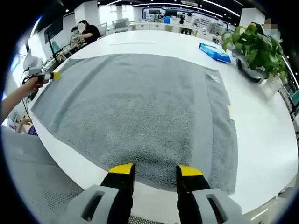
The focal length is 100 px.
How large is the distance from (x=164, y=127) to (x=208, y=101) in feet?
0.370

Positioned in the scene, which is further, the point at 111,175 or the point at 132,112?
the point at 132,112

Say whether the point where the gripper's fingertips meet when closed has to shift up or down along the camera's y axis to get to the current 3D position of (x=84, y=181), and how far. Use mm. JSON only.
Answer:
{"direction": "down", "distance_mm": 37}

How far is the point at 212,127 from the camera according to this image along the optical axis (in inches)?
5.77

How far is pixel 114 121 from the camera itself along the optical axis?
0.496 feet

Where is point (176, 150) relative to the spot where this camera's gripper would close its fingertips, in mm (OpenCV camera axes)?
(21, -13, 1)

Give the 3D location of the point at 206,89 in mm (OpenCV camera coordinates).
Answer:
(124, -69, 199)

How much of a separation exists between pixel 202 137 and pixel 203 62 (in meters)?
0.294

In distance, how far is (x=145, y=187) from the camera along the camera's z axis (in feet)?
0.334

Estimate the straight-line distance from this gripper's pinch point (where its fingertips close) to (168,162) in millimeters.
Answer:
12

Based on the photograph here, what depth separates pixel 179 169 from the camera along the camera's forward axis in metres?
0.092

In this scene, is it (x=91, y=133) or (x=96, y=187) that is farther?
(x=91, y=133)

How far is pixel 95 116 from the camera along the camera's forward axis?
0.156m

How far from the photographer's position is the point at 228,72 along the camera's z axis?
266 mm

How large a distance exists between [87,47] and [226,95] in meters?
0.925

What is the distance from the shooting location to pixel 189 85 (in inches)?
7.91

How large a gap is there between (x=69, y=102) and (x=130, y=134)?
0.194m

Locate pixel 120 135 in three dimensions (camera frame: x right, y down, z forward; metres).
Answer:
(-0.049, 0.024, 0.138)

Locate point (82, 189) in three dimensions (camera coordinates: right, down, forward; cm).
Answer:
(-10.4, 10.4, 8.8)

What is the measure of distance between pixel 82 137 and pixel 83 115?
0.150 feet

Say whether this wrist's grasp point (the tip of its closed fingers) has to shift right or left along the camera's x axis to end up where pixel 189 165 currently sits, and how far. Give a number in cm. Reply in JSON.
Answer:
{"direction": "right", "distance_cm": 3.7}

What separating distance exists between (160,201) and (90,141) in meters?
0.135

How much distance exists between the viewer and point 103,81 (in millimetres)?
208

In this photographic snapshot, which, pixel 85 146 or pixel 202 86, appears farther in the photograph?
pixel 202 86

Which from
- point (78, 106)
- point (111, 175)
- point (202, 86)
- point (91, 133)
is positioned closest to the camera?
point (111, 175)

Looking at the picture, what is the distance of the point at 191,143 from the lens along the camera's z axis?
0.435ft

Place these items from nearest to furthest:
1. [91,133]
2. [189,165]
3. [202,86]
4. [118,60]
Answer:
[189,165] → [91,133] → [202,86] → [118,60]
